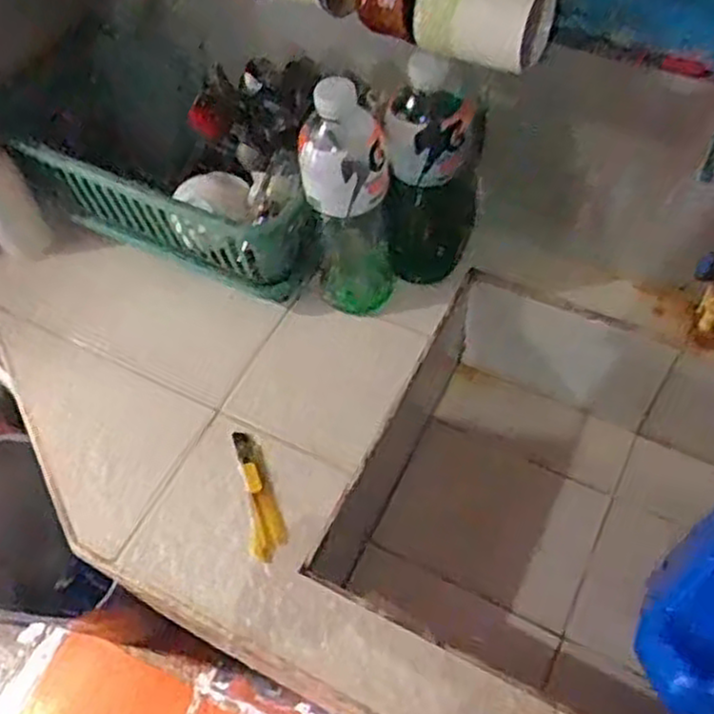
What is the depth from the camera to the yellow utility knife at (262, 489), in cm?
82.8
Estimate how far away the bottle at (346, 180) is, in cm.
84.6
